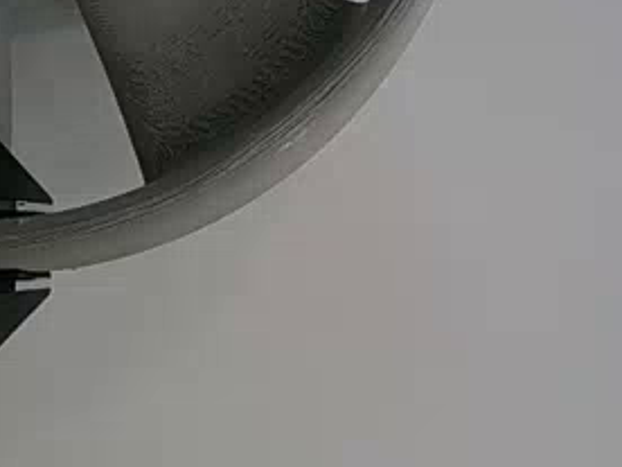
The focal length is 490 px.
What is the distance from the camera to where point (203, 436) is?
22.0 cm

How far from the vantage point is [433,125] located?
0.789 ft

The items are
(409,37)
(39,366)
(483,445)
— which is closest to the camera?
(409,37)

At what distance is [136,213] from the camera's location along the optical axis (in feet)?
0.37

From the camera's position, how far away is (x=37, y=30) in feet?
0.73

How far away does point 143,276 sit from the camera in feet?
0.73

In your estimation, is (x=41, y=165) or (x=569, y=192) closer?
(x=41, y=165)

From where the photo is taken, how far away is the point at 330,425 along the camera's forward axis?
0.23 meters

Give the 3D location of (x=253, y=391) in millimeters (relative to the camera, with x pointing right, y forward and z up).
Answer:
(-27, 224, -74)

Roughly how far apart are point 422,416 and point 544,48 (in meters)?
0.18

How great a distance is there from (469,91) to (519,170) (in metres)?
0.04

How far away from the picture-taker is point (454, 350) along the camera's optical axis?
23.5 centimetres

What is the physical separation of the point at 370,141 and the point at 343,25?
100mm

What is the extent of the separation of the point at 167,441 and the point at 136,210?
14.9cm

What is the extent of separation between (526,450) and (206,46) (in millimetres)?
223

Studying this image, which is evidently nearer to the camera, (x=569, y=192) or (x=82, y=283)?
(x=82, y=283)

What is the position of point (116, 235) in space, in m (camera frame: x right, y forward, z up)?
(-0.048, 0.116, -0.001)

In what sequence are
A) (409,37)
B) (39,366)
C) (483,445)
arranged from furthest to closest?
(483,445) > (39,366) > (409,37)

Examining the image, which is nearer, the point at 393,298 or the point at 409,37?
the point at 409,37

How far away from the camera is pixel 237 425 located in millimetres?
222

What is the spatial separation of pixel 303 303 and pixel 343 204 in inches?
1.98

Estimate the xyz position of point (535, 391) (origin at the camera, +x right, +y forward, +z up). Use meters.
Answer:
(0.102, 0.237, -0.073)

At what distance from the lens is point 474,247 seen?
239 millimetres
